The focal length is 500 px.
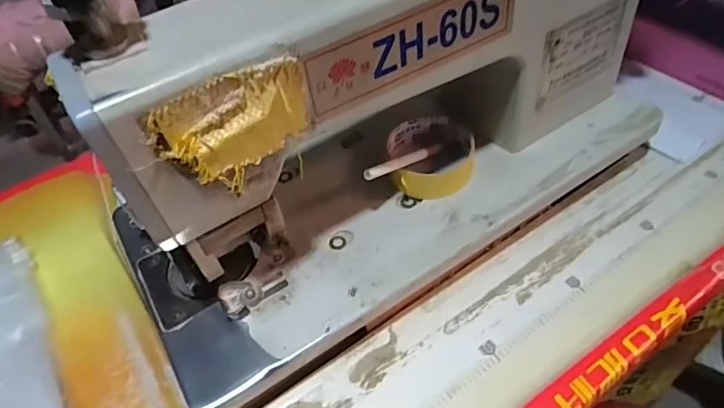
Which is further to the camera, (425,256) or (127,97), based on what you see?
(425,256)

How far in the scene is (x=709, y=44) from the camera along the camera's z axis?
0.560 metres

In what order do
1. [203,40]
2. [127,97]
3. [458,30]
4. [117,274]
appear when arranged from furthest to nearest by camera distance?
[117,274] → [458,30] → [203,40] → [127,97]

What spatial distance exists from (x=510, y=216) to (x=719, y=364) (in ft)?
2.671

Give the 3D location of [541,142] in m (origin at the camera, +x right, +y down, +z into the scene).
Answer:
(0.175, -0.060, 0.486)

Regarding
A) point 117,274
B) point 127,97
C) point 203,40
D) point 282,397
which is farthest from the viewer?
point 117,274

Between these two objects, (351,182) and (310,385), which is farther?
(351,182)

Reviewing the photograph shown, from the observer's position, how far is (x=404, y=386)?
39.2 cm

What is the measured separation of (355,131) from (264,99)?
0.252 metres

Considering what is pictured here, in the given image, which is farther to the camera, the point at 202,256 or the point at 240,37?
the point at 202,256

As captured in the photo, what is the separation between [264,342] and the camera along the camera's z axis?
37.2 centimetres

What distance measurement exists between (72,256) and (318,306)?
0.852 ft

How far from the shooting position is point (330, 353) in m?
0.416

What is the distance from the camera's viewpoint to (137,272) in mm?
425

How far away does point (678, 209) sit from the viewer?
0.481 m

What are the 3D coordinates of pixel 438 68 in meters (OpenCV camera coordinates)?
(0.054, -0.096, 0.353)

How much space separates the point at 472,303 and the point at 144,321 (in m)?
0.279

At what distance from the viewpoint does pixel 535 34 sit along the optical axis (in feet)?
1.282

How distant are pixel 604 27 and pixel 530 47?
8.9 cm

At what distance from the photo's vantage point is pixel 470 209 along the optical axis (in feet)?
1.413

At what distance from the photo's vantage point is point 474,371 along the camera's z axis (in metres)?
0.395

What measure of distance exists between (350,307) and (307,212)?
0.108 metres

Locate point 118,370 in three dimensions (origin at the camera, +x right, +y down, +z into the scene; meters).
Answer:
(-0.190, 0.129, 0.387)
